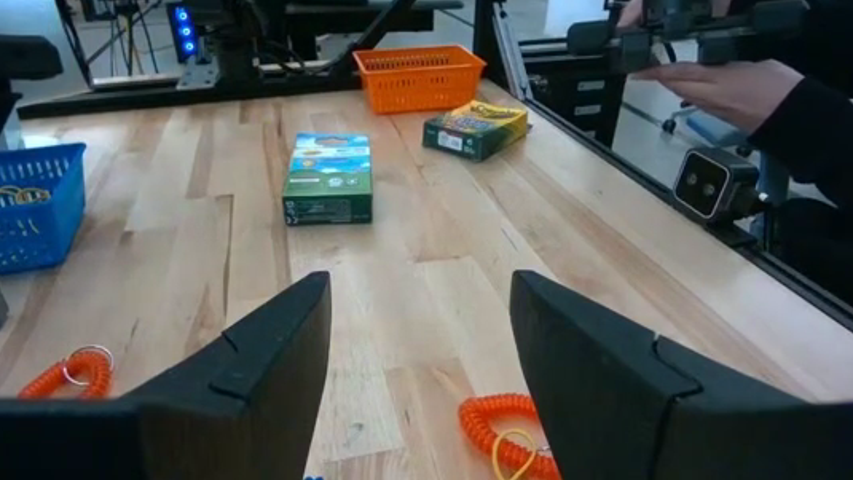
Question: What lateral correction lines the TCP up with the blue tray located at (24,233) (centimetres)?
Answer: 25.6 cm left

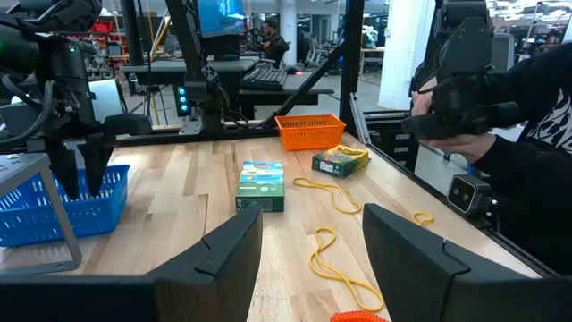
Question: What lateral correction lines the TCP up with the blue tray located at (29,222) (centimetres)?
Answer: 32.3 cm left

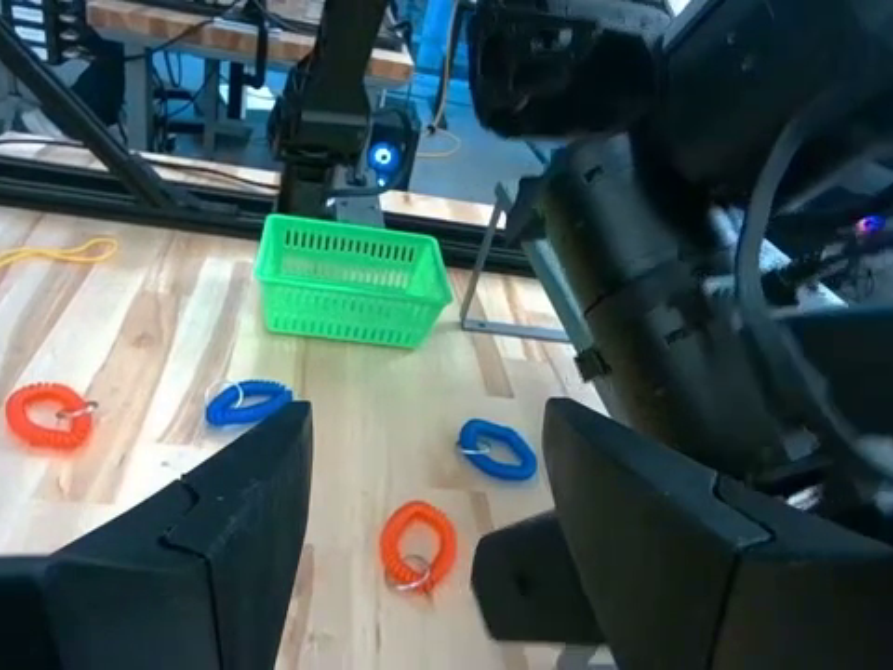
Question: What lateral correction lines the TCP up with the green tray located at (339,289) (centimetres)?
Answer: 4.4 cm left

